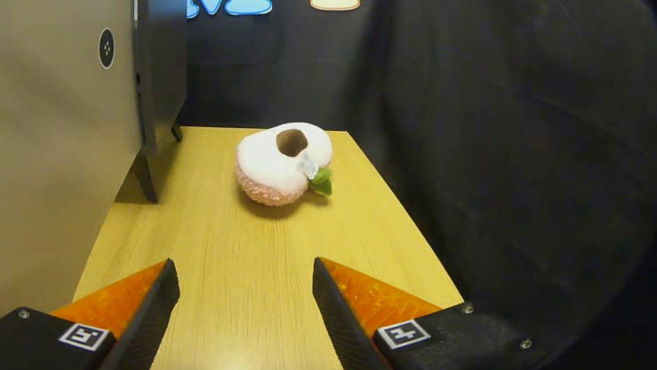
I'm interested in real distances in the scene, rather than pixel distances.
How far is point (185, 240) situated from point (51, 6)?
0.371 meters

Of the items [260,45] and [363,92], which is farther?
[363,92]

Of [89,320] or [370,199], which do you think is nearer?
[89,320]

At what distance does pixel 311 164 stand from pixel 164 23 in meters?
0.348

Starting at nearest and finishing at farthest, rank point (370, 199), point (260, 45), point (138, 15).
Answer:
point (138, 15) < point (370, 199) < point (260, 45)

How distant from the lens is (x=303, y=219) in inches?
18.64

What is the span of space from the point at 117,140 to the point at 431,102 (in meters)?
0.815

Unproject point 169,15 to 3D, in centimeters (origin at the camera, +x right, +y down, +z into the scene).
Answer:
(-23.8, -30.4, 33.1)

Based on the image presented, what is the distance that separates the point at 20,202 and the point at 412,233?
509 millimetres

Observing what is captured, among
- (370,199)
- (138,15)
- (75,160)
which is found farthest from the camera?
(370,199)

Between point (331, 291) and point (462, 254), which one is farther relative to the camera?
point (462, 254)

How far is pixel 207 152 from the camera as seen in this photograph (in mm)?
582

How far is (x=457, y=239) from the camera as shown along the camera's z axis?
794 mm

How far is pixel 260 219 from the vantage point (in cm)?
45.2

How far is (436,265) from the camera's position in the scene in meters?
0.425

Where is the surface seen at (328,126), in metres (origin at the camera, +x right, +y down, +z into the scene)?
(0.003, -0.212, 0.927)

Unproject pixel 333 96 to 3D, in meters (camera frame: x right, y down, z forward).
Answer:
(0.026, -0.314, 0.880)

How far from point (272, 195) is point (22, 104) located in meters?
0.362

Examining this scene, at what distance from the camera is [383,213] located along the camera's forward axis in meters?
0.523

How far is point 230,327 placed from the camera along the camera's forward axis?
28.2cm

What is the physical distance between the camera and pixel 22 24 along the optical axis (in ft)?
0.203

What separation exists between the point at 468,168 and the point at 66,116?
0.846m

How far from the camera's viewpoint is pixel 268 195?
43.0cm
